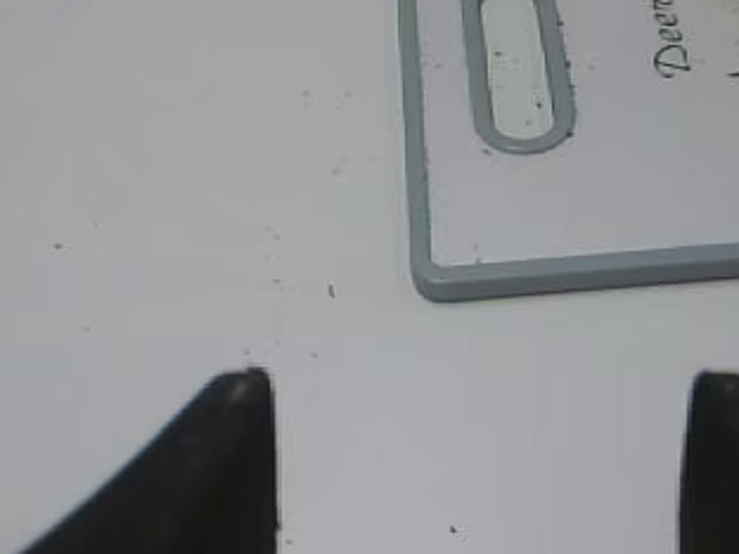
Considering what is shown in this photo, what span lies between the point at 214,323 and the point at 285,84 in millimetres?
115

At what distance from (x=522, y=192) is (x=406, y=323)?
0.067 metres

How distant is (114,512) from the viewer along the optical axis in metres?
0.093

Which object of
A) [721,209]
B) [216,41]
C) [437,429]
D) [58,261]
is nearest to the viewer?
[437,429]

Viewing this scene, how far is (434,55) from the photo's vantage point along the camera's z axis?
1.556 ft

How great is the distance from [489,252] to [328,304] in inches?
2.37

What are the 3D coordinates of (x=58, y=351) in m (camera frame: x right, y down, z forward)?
(-0.107, 0.025, 0.420)

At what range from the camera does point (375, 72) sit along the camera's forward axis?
0.478 m

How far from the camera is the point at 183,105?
0.480m

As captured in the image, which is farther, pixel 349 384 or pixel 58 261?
pixel 58 261

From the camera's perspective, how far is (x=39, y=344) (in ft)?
1.386

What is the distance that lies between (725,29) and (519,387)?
183mm

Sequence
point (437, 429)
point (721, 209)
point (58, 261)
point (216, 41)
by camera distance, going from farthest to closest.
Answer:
1. point (216, 41)
2. point (58, 261)
3. point (721, 209)
4. point (437, 429)

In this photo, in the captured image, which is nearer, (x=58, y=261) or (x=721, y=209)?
(x=721, y=209)

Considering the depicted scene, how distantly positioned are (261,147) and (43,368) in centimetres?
11.5

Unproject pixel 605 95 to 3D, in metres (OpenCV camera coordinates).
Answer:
(0.093, -0.071, 0.450)

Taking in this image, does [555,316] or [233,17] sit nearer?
[555,316]

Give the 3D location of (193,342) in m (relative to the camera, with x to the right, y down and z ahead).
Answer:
(-0.061, 0.022, 0.415)

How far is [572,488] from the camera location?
368 mm

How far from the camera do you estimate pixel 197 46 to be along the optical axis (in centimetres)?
49.8

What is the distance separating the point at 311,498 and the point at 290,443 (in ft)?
0.067

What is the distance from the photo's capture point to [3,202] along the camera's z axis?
46.1 centimetres

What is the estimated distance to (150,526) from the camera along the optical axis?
0.297ft
